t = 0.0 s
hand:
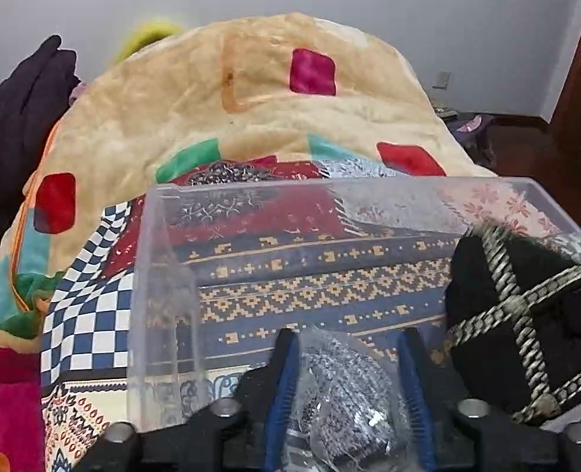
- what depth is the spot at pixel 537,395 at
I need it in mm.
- The camera is 107 millimetres from the spot at pixel 537,395.
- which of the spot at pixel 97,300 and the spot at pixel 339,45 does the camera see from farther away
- The spot at pixel 339,45 is more distant.
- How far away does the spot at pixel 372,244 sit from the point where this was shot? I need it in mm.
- The camera is 257 millimetres from the spot at pixel 372,244.
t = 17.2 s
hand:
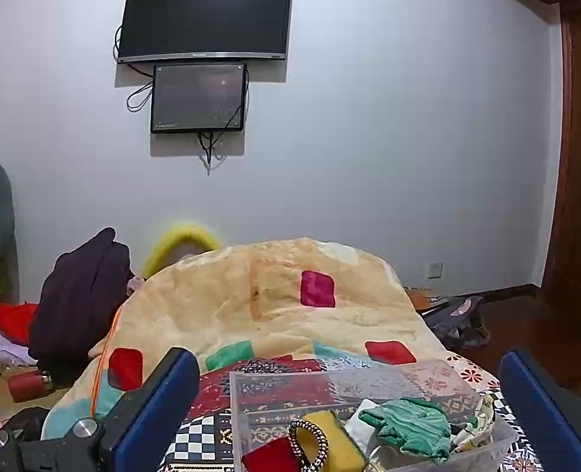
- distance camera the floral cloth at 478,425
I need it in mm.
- Maybe 250 millimetres.
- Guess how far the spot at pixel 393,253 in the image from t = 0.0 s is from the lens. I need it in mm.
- The spot at pixel 393,253 in the image from t = 0.0 s sits about 255 millimetres away.
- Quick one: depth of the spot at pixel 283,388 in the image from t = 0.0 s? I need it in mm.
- Depth: 90 millimetres.
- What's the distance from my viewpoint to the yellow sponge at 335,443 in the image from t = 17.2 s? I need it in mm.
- 244 millimetres, roughly.
